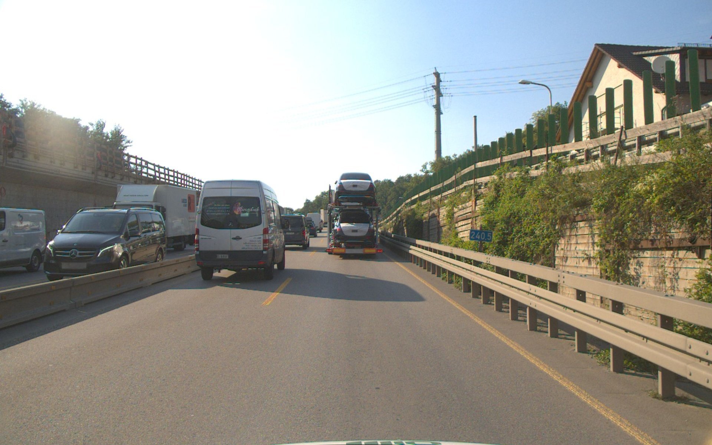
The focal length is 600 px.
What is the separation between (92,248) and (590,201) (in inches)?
477

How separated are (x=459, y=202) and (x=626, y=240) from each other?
39.2 ft

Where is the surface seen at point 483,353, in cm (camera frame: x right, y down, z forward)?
(145, 153, 714)

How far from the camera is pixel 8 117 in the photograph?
2674 centimetres

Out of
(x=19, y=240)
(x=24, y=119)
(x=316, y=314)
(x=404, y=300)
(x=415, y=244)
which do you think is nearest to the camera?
(x=316, y=314)

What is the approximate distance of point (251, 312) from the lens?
33.6 feet

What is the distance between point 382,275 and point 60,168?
22183mm

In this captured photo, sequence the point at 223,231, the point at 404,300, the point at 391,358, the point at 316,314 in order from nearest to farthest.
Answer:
the point at 391,358, the point at 316,314, the point at 404,300, the point at 223,231

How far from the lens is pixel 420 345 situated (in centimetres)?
751

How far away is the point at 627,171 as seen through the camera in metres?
9.28

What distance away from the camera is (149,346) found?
24.3 feet

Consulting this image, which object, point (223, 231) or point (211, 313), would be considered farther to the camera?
point (223, 231)

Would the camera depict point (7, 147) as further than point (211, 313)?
Yes

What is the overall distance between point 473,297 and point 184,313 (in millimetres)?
5931

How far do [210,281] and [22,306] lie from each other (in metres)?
7.29

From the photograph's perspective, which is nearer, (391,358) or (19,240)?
(391,358)

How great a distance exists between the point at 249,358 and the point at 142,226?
12012 millimetres

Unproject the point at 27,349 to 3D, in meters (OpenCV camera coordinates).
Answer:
(-3.94, 1.47, 7.07)

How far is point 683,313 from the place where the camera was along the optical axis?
505 cm

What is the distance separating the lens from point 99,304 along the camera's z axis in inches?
442

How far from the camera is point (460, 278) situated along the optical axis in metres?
14.7

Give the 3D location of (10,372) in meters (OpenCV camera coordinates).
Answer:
(-3.60, 1.50, 6.14)

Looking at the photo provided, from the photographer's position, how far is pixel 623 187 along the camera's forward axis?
30.0ft
